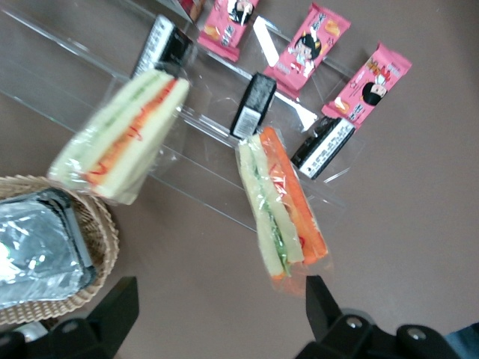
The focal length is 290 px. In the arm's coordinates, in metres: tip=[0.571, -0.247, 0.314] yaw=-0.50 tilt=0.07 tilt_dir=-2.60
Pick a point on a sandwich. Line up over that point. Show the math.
Sandwich: at (281, 206)
Where the gripper would land: (244, 176)
Error right in the picture ≈ 0.041 m
Error up in the picture ≈ 0.011 m (measured parallel to the ground, though from here the point appears below the landing spot)
Picture right, in the arm's axes = (cos(yaw), sin(yaw)) = (cos(-0.50), sin(-0.50)) = (0.878, -0.479)
Picture up, in the arm's axes = (-sin(yaw), cos(yaw)) = (0.479, 0.878)
Move = error right × picture right + error up × picture up = 0.041 × (0.878, -0.479) + 0.011 × (0.479, 0.878) = (0.041, -0.010) m
New position = tip + move = (0.571, -0.247) + (0.041, -0.010) = (0.612, -0.257) m
Length of the move = √(0.041² + (-0.010)²) = 0.042 m
Lined up before moving (within 0.02 m)? 0.042 ≥ 0.02, so no
